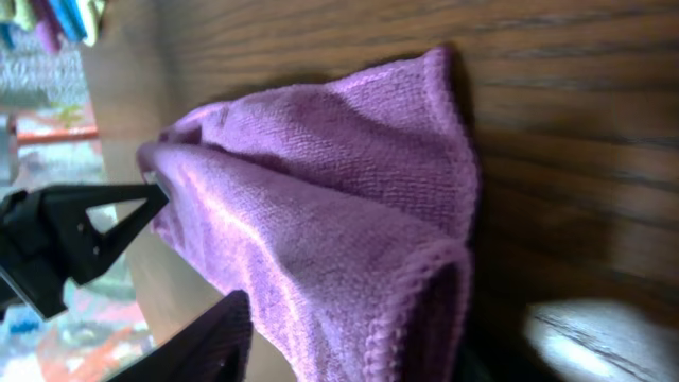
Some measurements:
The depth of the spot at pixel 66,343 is 114.6 centimetres.
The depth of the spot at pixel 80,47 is 70.5 centimetres.
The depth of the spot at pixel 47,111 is 93.6 centimetres.
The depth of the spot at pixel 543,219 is 6.8 centimetres.
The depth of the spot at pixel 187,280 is 34.8 centimetres.
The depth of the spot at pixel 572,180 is 6.3 centimetres.
